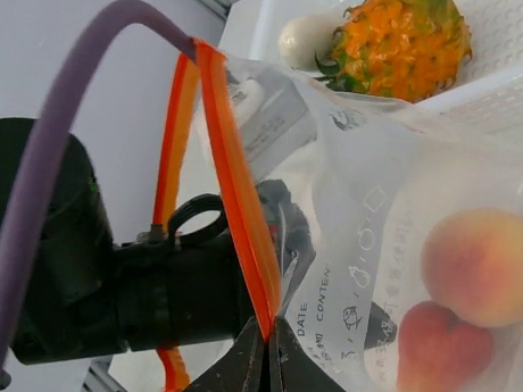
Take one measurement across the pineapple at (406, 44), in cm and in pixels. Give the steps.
True span ~ 11.0 cm
Opposite edges: (334, 44), (470, 44)
Apparent span = 470 - 334 = 136 px
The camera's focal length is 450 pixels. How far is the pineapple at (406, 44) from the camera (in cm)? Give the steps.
Distance = focal length * true span / apparent span = 450 * 11.0 / 136 = 36.4 cm
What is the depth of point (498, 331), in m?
0.309
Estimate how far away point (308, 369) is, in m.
0.098
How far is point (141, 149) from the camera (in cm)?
82.2
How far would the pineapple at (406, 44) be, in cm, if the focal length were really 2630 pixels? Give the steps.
Distance = focal length * true span / apparent span = 2630 * 11.0 / 136 = 212.7 cm
